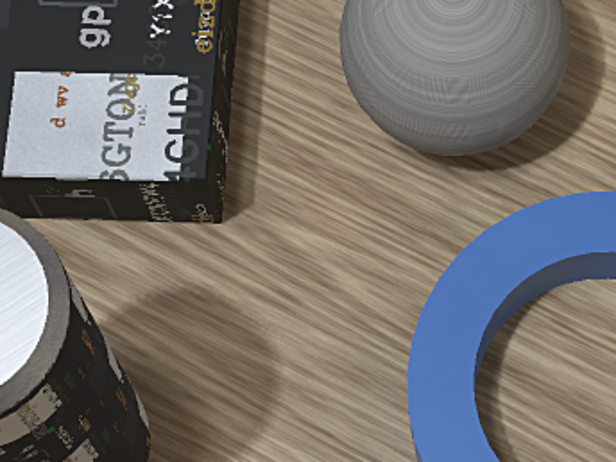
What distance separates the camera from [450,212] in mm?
607

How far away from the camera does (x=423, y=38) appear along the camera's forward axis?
0.558 m

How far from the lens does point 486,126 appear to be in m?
0.570

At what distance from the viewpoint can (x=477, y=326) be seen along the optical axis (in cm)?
57.0

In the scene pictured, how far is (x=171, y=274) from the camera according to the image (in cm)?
60.7

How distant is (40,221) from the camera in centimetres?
61.6
